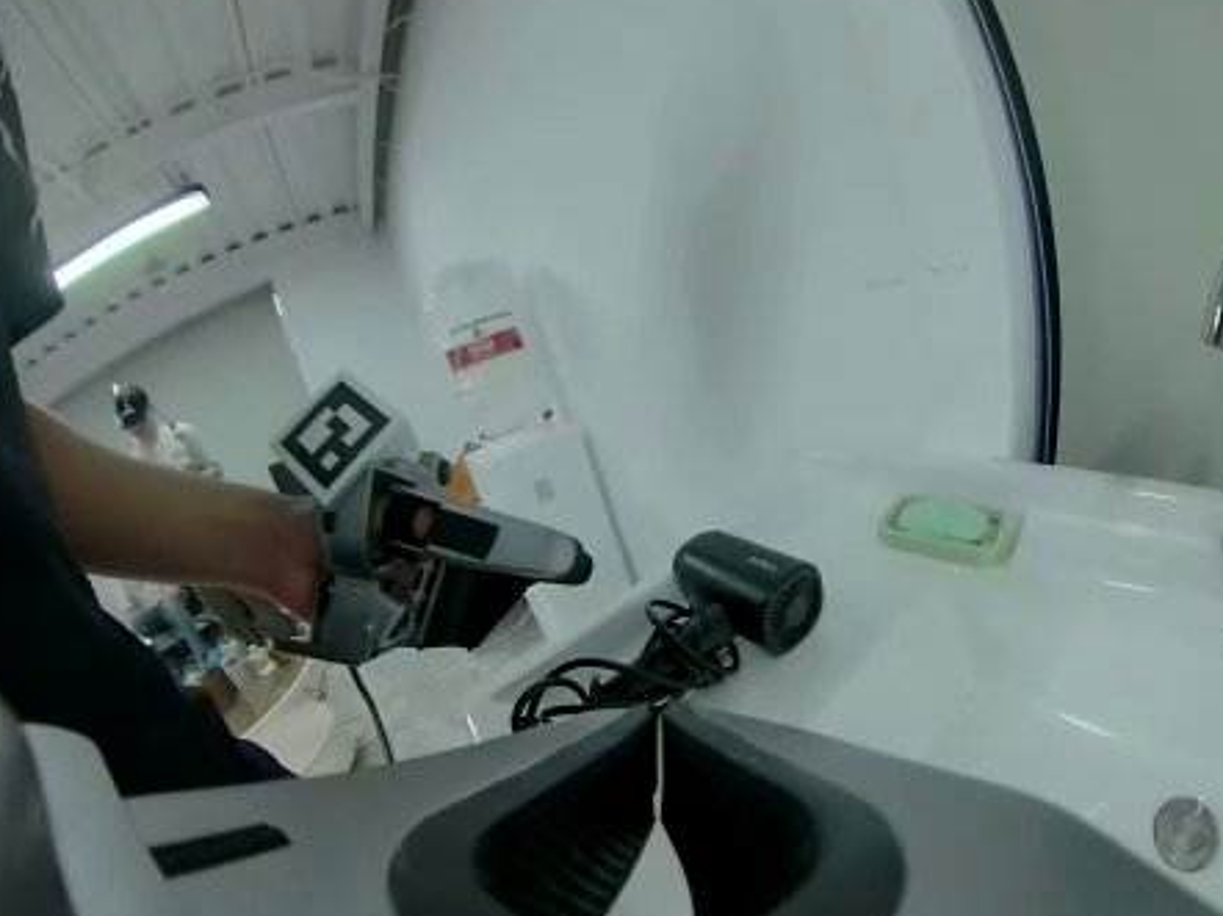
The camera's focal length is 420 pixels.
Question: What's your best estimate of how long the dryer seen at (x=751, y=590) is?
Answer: 0.130 m

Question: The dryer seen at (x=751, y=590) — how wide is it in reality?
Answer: 0.063 m

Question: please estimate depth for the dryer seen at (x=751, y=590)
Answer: 0.304 m

